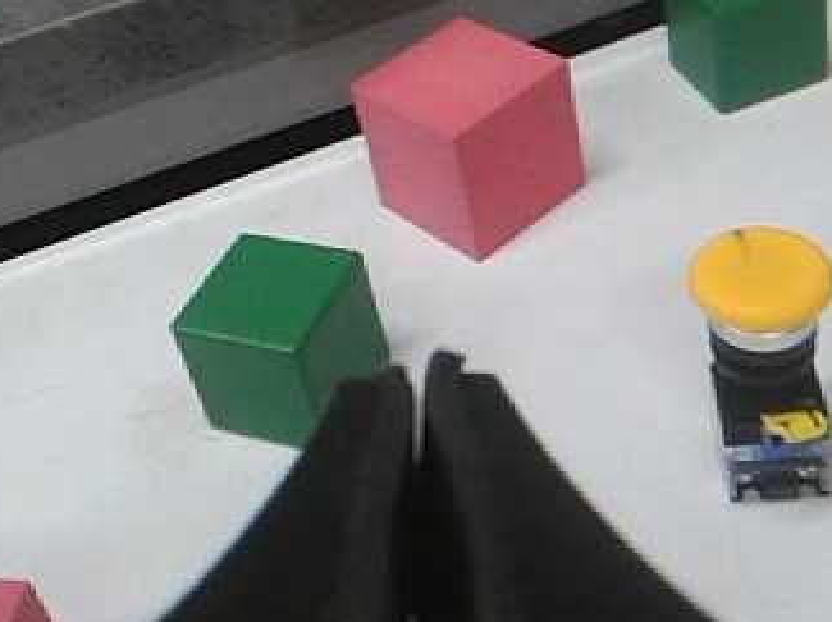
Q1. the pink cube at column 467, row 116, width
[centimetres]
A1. 9.1 centimetres

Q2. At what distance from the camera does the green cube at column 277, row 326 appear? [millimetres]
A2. 395 millimetres

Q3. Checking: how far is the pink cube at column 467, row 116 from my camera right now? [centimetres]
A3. 44.9 centimetres

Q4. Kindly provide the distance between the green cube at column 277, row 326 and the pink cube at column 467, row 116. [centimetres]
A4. 10.7 centimetres

